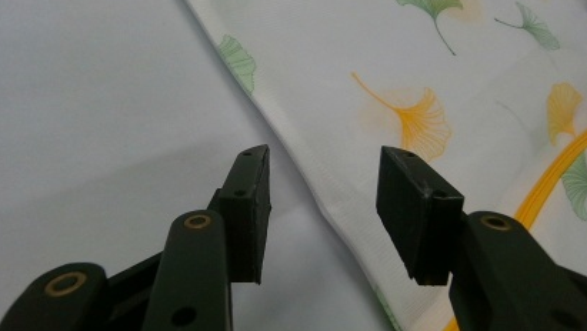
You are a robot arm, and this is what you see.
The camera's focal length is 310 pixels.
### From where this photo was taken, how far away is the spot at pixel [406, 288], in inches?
The distance between the lens and the spot at pixel [406, 288] is 5.3 inches.

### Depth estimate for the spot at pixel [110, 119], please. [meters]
Seen from the camera, the spot at pixel [110, 119] lies at a depth of 0.113 meters.

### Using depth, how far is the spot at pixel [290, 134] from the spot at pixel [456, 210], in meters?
The 3D distance between the spot at pixel [290, 134] and the spot at pixel [456, 210] comes to 0.079 meters.

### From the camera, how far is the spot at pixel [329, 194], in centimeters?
Seen from the camera, the spot at pixel [329, 194] lies at a depth of 13.4 centimeters.

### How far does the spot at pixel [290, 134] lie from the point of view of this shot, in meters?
From where the picture was taken, the spot at pixel [290, 134] is about 0.137 meters away.

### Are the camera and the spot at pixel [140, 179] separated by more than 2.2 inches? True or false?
true

